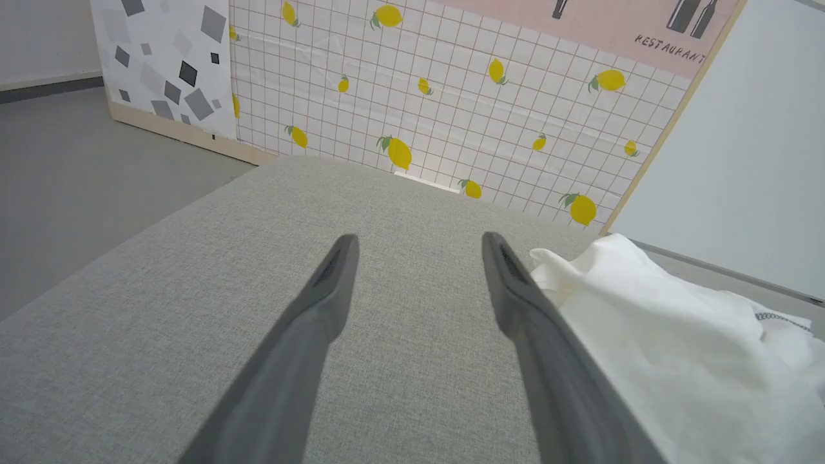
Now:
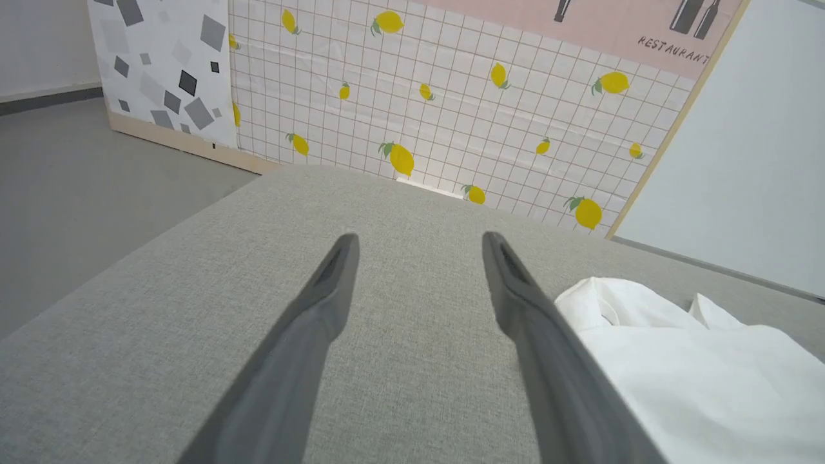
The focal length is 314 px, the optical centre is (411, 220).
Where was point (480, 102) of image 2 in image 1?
[478, 98]
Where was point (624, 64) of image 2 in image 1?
[620, 62]
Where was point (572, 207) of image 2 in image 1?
[567, 203]
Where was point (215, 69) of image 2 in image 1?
[215, 61]
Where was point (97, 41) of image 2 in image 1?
[97, 31]
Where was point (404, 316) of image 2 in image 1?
[391, 300]
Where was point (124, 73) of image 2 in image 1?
[124, 63]
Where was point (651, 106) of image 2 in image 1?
[646, 104]
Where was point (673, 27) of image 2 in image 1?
[669, 26]
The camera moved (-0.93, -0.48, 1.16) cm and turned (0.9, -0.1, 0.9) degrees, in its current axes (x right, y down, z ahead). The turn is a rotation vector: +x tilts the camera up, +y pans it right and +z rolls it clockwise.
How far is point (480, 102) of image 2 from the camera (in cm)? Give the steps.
In image 1: (478, 98)
Lens distortion: small
Corrected for the turn = (478, 98) rotated by (-0.9, 0.1, -0.9) degrees = (476, 103)
Shift in x = 476 − 480 = -4 px, too small to triangulate
Estimated depth ≈ 83.6 cm
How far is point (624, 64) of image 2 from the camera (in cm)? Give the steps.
In image 1: (620, 62)
Lens distortion: small
Corrected for the turn = (620, 62) rotated by (-0.9, 0.1, -0.9) degrees = (617, 65)
Shift in x = 617 − 624 = -7 px, too small to triangulate
Estimated depth ≈ 73.3 cm
